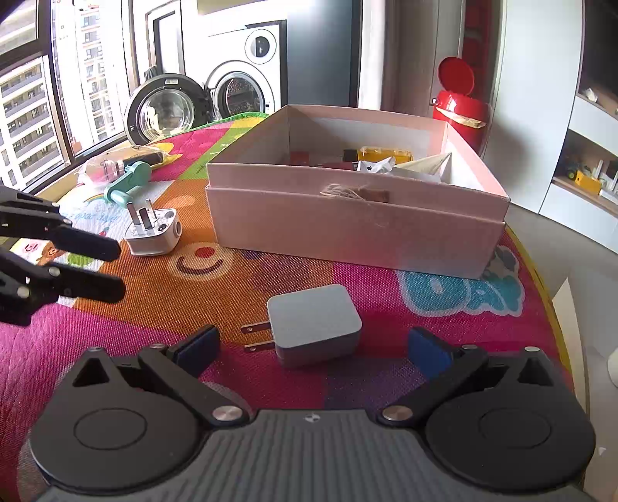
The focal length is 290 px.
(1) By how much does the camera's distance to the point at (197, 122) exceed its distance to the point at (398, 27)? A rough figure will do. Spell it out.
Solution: Forty-nine centimetres
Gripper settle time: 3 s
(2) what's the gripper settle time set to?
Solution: It's set to 3 s.
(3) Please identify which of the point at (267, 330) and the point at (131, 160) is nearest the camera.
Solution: The point at (267, 330)
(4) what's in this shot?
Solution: A black gripper is over a table with a colorful patterned cloth, holding a pink open box, plug adapters and other small items, with washing machines and a window behind.
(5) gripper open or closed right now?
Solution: The gripper is open.
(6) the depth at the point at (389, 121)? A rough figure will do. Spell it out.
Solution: Thirty centimetres
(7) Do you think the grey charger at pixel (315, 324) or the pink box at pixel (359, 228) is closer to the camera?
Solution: The grey charger
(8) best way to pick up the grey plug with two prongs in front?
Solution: Grip the body sides, avoid the prongs.
